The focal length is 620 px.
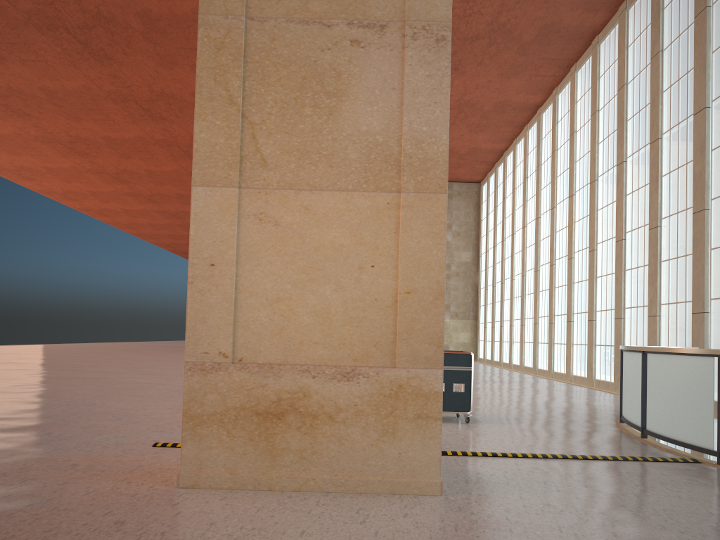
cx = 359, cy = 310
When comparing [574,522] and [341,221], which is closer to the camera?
[574,522]

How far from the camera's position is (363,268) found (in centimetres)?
733

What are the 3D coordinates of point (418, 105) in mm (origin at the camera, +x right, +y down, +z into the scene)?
(688, -2433, 7384)

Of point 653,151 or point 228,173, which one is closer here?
point 228,173

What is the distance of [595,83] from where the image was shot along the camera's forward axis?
31437mm

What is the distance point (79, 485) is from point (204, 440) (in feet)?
4.98

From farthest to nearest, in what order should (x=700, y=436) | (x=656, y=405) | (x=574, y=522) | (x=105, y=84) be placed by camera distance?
1. (x=105, y=84)
2. (x=656, y=405)
3. (x=700, y=436)
4. (x=574, y=522)

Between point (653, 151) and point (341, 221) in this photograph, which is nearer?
point (341, 221)

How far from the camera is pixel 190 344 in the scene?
23.8ft

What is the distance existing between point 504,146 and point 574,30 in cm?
1894

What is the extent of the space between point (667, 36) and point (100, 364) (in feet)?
96.0

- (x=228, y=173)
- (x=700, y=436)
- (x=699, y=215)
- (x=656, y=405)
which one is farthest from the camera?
(x=699, y=215)

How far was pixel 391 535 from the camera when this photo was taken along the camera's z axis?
5.68m

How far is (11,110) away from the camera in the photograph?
45.0 meters

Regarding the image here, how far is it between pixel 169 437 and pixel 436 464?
5289mm

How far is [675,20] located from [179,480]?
83.4 ft

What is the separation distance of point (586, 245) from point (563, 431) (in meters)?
22.2

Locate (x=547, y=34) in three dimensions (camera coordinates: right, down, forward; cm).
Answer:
(949, -1398, 3151)

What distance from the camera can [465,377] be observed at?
43.9 feet

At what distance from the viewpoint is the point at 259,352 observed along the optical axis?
7.29 m

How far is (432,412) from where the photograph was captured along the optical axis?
7.24 metres

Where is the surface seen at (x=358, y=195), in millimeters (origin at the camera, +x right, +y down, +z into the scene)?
(-21, -1362, 7371)

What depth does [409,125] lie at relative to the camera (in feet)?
24.2
